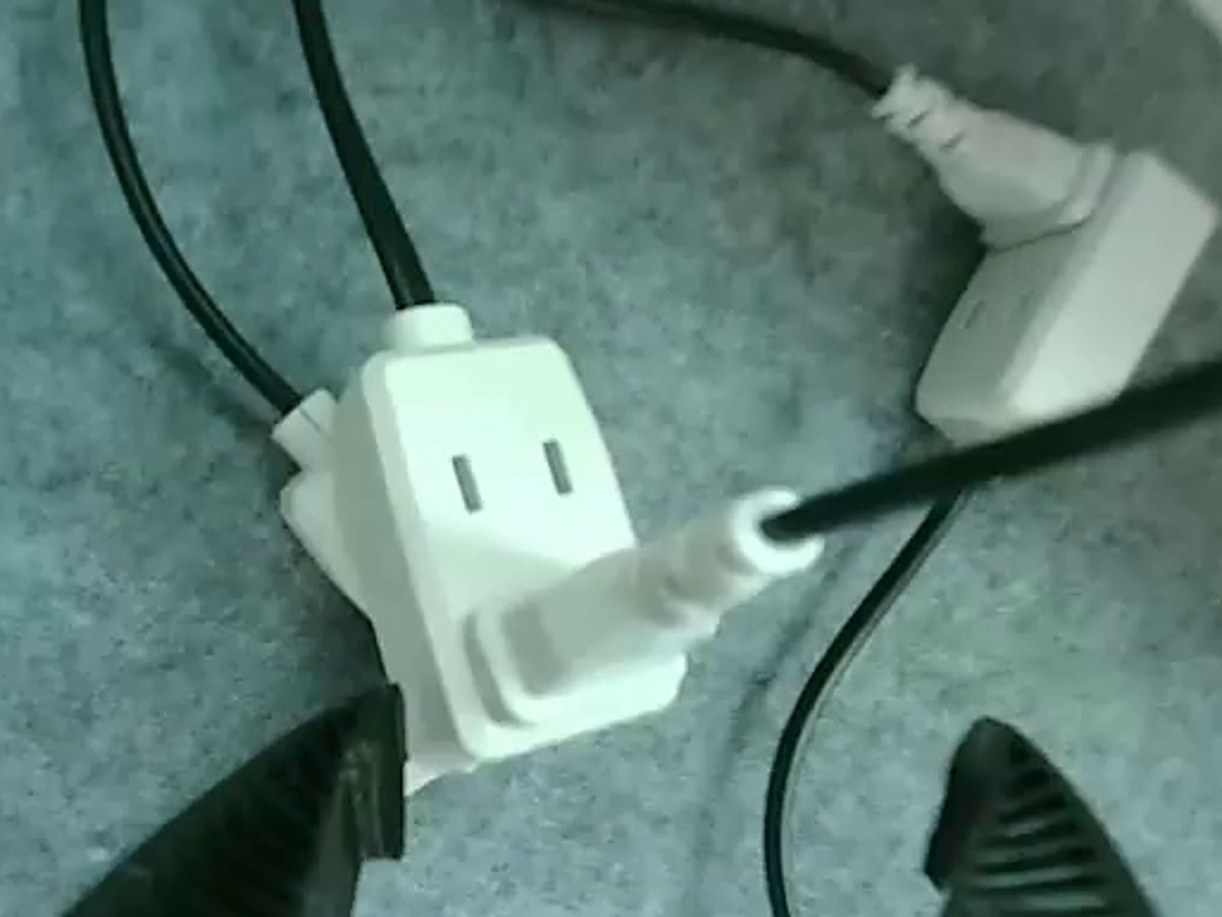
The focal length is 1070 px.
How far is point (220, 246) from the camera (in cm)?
16.2
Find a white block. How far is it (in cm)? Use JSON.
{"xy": [472, 508], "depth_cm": 14.3}
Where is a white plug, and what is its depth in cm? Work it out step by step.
Pixel: (577, 625)
Edge pixels: (622, 551), (669, 661)
Size in the image = sqrt((669 - 622)^2 + (661 - 551)^2) = 120 px
Physical size: about 1.4 cm
Distance = focal length * physical size / size in the image = 1070 * 1.4 / 120 = 12.5 cm
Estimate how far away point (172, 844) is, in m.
0.093
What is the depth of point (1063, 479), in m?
0.218
